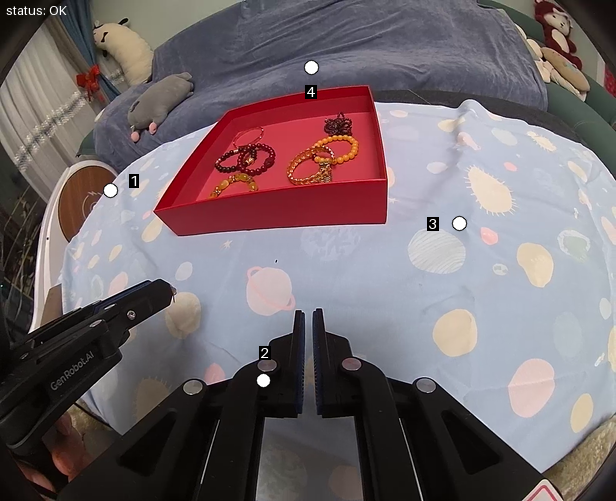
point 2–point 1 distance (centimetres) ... 69.7
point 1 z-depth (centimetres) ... 46.5
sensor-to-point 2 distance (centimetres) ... 7.1
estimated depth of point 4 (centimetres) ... 69.6
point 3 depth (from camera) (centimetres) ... 17.6
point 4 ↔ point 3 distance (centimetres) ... 88.2
